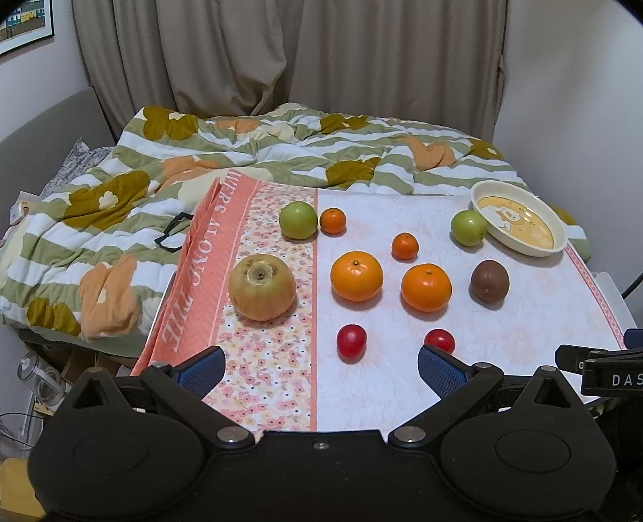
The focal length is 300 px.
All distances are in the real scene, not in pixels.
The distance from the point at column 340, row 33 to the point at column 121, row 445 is 1577 millimeters.
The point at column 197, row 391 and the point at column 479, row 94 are 1759 millimeters apart.
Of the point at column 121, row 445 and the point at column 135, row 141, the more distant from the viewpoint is the point at column 135, row 141.
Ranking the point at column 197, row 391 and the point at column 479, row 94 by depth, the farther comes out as the point at column 479, row 94.
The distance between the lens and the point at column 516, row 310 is 333 millimeters.
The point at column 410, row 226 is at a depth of 437 millimeters.
